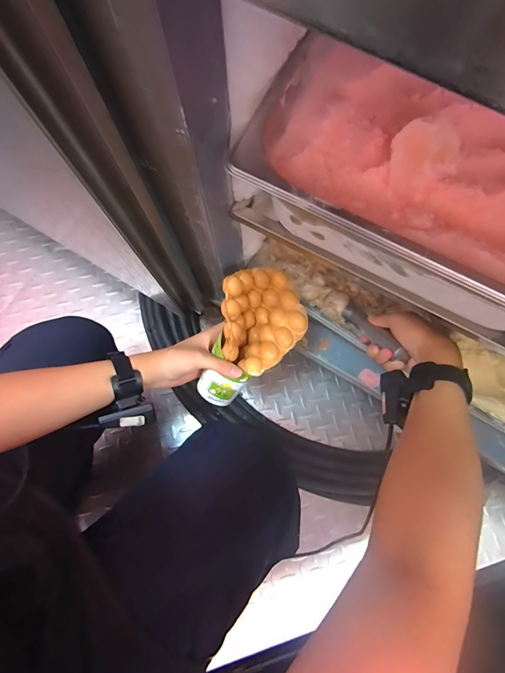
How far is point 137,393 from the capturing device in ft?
1.42

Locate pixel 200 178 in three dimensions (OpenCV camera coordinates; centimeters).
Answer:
(-4.4, -13.5, 27.9)

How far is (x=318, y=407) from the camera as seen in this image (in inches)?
29.80

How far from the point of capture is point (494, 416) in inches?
19.43

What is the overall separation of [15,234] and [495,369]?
3.642ft

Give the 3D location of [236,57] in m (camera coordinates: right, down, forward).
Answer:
(-0.011, -0.189, 0.222)

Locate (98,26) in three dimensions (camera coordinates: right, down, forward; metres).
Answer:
(-0.085, -0.172, 0.182)

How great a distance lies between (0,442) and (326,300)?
45.4cm

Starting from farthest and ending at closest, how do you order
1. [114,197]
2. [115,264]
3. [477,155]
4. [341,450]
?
[115,264] > [341,450] > [114,197] > [477,155]

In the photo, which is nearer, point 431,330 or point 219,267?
point 431,330

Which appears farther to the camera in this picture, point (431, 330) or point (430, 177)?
point (431, 330)

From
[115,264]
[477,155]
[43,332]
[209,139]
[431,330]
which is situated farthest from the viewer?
[115,264]

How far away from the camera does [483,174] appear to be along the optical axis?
0.32 meters

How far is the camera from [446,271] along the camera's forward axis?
235 millimetres

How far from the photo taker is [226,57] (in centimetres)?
21.7

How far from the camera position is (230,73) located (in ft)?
0.75

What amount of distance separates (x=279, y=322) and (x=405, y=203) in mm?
208

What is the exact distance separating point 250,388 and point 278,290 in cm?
34.8

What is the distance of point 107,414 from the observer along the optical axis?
422mm

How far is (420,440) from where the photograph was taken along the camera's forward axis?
30.2cm

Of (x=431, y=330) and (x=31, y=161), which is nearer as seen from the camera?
(x=431, y=330)

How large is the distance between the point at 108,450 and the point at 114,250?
0.61 metres

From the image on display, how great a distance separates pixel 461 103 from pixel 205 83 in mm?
255
